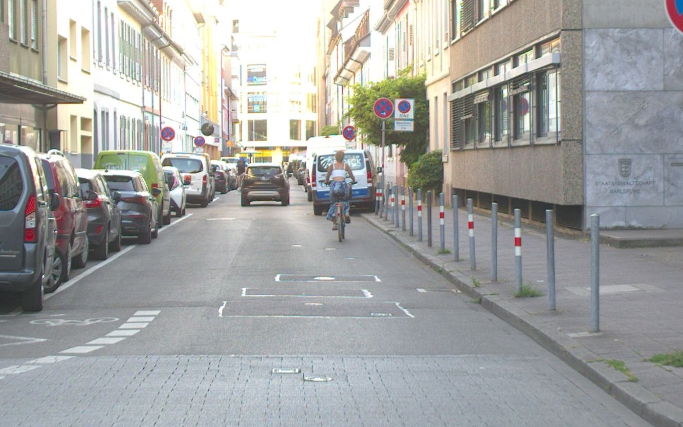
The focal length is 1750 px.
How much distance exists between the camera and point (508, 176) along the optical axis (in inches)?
1626

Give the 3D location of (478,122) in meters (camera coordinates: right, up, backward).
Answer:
(3.75, 2.49, -47.92)

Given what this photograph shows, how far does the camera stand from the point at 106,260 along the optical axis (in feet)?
91.6

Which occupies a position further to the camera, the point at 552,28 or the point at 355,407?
the point at 552,28

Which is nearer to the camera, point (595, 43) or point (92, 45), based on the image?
point (595, 43)

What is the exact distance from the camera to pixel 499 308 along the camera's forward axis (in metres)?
19.3

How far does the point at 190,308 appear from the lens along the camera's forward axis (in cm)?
1844

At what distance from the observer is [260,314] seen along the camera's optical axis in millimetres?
17812

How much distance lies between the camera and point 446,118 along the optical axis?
58.7 metres

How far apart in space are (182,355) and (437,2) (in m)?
50.6

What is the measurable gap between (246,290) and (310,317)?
3.16 meters

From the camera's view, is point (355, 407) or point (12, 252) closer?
point (355, 407)

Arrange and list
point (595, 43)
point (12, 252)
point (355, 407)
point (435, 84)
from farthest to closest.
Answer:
1. point (435, 84)
2. point (595, 43)
3. point (12, 252)
4. point (355, 407)

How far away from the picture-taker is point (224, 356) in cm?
1411

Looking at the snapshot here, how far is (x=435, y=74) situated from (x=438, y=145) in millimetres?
2464

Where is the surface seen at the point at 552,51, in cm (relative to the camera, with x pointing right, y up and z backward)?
(408, 312, -3398)

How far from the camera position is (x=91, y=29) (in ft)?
179

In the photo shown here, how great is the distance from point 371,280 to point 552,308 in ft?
19.0

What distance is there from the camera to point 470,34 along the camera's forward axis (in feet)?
168

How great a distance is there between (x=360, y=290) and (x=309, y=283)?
149cm

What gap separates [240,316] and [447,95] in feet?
135

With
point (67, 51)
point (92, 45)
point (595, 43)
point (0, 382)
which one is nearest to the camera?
point (0, 382)

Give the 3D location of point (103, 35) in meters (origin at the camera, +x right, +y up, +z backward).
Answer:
(-7.91, 5.89, -58.19)
